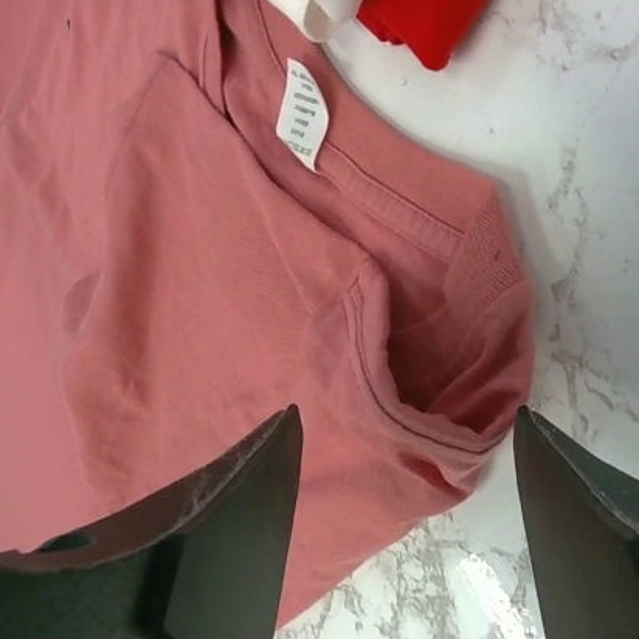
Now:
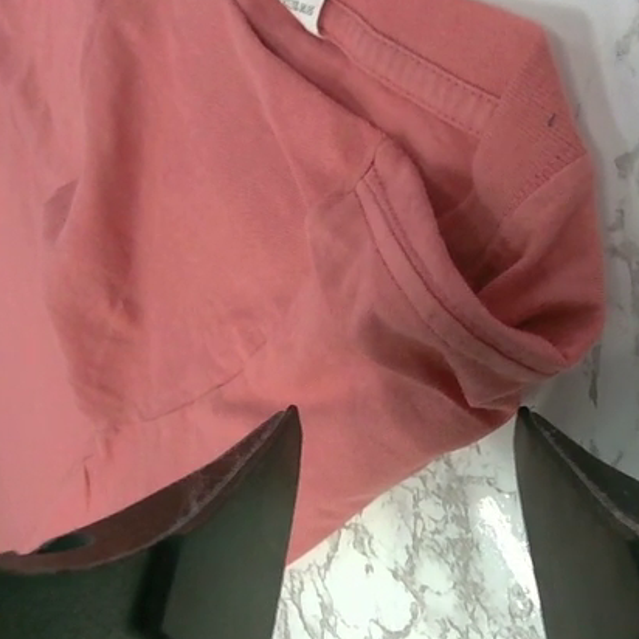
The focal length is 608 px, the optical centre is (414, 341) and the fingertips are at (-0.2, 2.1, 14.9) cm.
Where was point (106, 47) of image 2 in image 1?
[129, 166]
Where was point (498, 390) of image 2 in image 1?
[461, 469]
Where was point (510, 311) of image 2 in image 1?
[469, 402]
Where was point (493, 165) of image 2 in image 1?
[459, 285]
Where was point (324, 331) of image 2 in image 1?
[319, 415]
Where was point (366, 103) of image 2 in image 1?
[356, 229]
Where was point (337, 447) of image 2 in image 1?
[329, 517]
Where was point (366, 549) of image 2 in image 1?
[356, 608]
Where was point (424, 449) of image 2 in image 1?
[405, 518]
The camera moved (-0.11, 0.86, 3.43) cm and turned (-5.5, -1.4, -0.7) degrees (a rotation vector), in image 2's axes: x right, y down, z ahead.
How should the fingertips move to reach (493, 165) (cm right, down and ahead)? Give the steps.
Match in image 1: (459, 285)
Lens distortion: small
With the camera's turn undone = (459, 285) rotated by (5.5, 1.4, 0.7) degrees = (476, 226)
Parallax in y = 226 - 165 = 61 px
Pixels from centre = 226 - 341 = -115 px
Depth = (focal length * move down - pixels from centre * move ahead) / parallax = (608 * 0.86 - (-115) * 3.43) / 61 = (522.88 - (-394.45)) / 61 = 917.33 / 61 = 15.0 cm
Right of the camera = (x - centre x) * depth / focal length = (493 - 414) * 15.0 / 608 = 1.9 cm
Down from the camera = (y - centre y) * depth / focal length = (165 - 341) * 15.0 / 608 = -4.3 cm
From the fingertips = (right, down, depth) - fingertips = (1.9, -4.3, 15.0) - (-0.2, 2.1, 14.9) = (2.1, -6.4, 0.1) cm
If I closed now, would that point be between the fingertips? no
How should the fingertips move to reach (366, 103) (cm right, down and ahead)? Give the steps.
Match in image 1: (356, 229)
Lens distortion: small
With the camera's turn undone = (356, 229) rotated by (5.5, 1.4, 0.7) degrees = (372, 167)
Parallax in y = 167 - 103 = 64 px
Pixels from centre = 167 - 341 = -174 px
Depth = (focal length * move down - pixels from centre * move ahead) / parallax = (608 * 0.86 - (-174) * 3.43) / 64 = (522.88 - (-596.82)) / 64 = 1119.7 / 64 = 17.5 cm
Right of the camera = (x - centre x) * depth / focal length = (366 - 414) * 17.5 / 608 = -1.4 cm
Down from the camera = (y - centre y) * depth / focal length = (103 - 341) * 17.5 / 608 = -6.9 cm
From the fingertips = (right, down, depth) - fingertips = (-1.4, -6.9, 17.5) - (-0.2, 2.1, 14.9) = (-1.2, -9.0, 2.6) cm
If I closed now, would that point be between the fingertips? no
